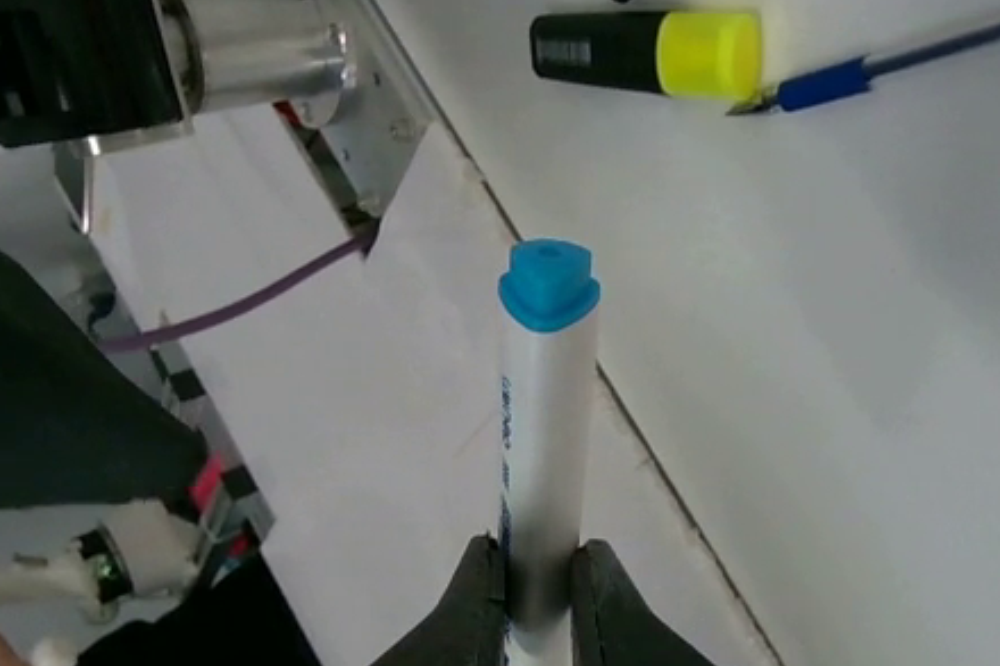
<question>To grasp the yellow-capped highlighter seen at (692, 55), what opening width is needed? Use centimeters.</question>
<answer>About 2.5 centimeters, judging by the image.</answer>
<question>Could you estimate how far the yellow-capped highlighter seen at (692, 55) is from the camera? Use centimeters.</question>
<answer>Maybe 29.3 centimeters.</answer>
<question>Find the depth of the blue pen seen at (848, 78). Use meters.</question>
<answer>The blue pen seen at (848, 78) sits about 0.265 meters away.</answer>
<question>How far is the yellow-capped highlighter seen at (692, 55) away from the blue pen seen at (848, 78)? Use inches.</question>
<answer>Around 2.1 inches.</answer>
